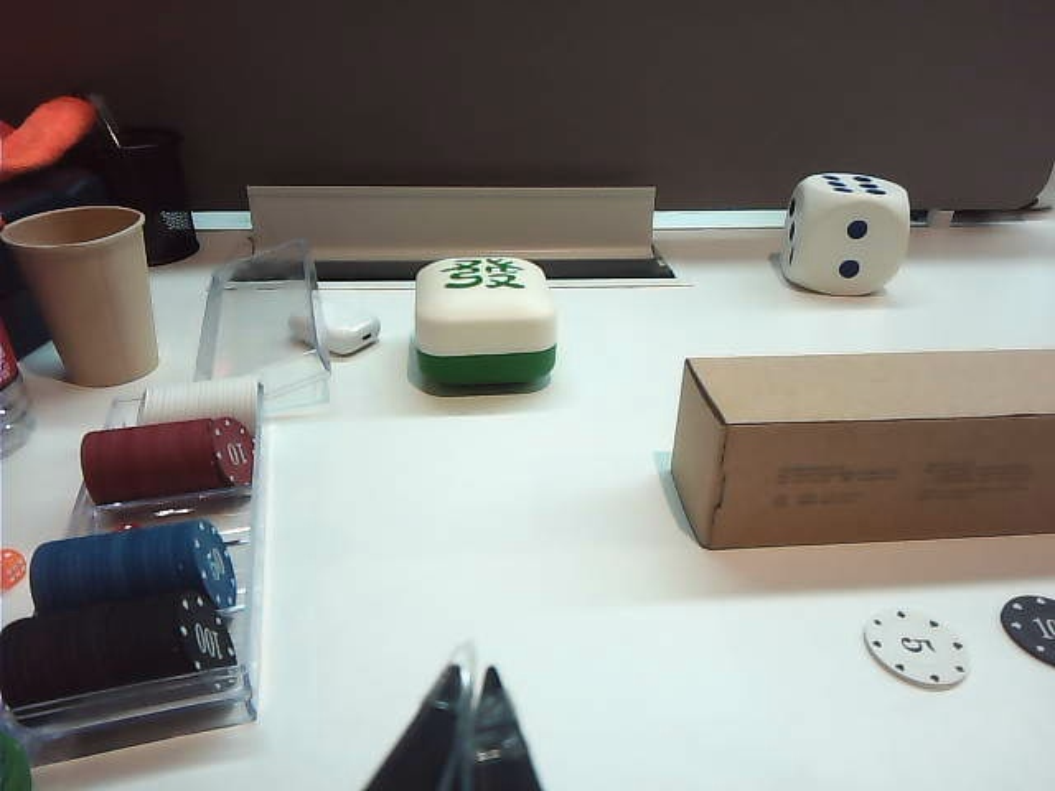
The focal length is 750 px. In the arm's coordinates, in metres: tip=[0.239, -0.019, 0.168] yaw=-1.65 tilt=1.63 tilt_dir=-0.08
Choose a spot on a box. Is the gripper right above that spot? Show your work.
Box: pixel (874, 444)
Where the gripper would land: below the image
Gap right in the image ≈ 0.149 m
Gap up in the image ≈ 0.217 m
Image right, in the arm's axes = (cos(yaw), sin(yaw)) = (cos(-1.65), sin(-1.65)) = (-0.079, -0.997)
Image up, in the arm's axes = (-sin(yaw), cos(yaw)) = (0.997, -0.079)
Move = gap right × image right + gap up × image up = 0.149 × (-0.079, -0.997) + 0.217 × (0.997, -0.079) = (0.205, -0.166) m
Goal = tip + move = (0.239, -0.019) + (0.205, -0.166) = (0.444, -0.185) m
Distance to move = √(0.205² + (-0.166)²) = 0.264 m
Lined up (within 0.02 m)? 0.264 ≥ 0.02, so no
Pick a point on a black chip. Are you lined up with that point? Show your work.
Black chip: pixel (1032, 627)
Where the gripper would land: below the image
Gap right in the image ≈ 0.204 m
Gap up in the image ≈ 0.168 m
Image right, in the arm's axes = (cos(yaw), sin(yaw)) = (cos(-1.65), sin(-1.65)) = (-0.079, -0.997)
Image up, in the arm's axes = (-sin(yaw), cos(yaw)) = (0.997, -0.079)
Move = gap right × image right + gap up × image up = 0.204 × (-0.079, -0.997) + 0.168 × (0.997, -0.079) = (0.151, -0.217) m
Goal = tip + move = (0.239, -0.019) + (0.151, -0.217) = (0.390, -0.236) m
Distance to move = √(0.151² + (-0.217)²) = 0.264 m
Lined up (within 0.02 m)? 0.264 ≥ 0.02, so no
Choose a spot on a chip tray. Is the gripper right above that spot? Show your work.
Chip tray: pixel (195, 699)
Where the gripper would land: below the image
Gap right in the image ≈ -0.109 m
Gap up in the image ≈ 0.112 m
Image right, in the arm's axes = (cos(yaw), sin(yaw)) = (cos(-1.65), sin(-1.65)) = (-0.079, -0.997)
Image up, in the arm's axes = (-sin(yaw), cos(yaw)) = (0.997, -0.079)
Move = gap right × image right + gap up × image up = -0.109 × (-0.079, -0.997) + 0.112 × (0.997, -0.079) = (0.120, 0.100) m
Goal = tip + move = (0.239, -0.019) + (0.120, 0.100) = (0.359, 0.081) m
Distance to move = √(0.120² + 0.100²) = 0.156 m
Lined up (within 0.02 m)? 0.156 ≥ 0.02, so no
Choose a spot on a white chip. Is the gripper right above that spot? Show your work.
White chip: pixel (917, 646)
Where the gripper would land: below the image
Gap right in the image ≈ 0.152 m
Gap up in the image ≈ 0.157 m
Image right, in the arm's axes = (cos(yaw), sin(yaw)) = (cos(-1.65), sin(-1.65)) = (-0.079, -0.997)
Image up, in the arm's axes = (-sin(yaw), cos(yaw)) = (0.997, -0.079)
Move = gap right × image right + gap up × image up = 0.152 × (-0.079, -0.997) + 0.157 × (0.997, -0.079) = (0.145, -0.164) m
Goal = tip + move = (0.239, -0.019) + (0.145, -0.164) = (0.384, -0.183) m
Distance to move = √(0.145² + (-0.164)²) = 0.219 m
Lined up (within 0.02 m)? 0.219 ≥ 0.02, so no
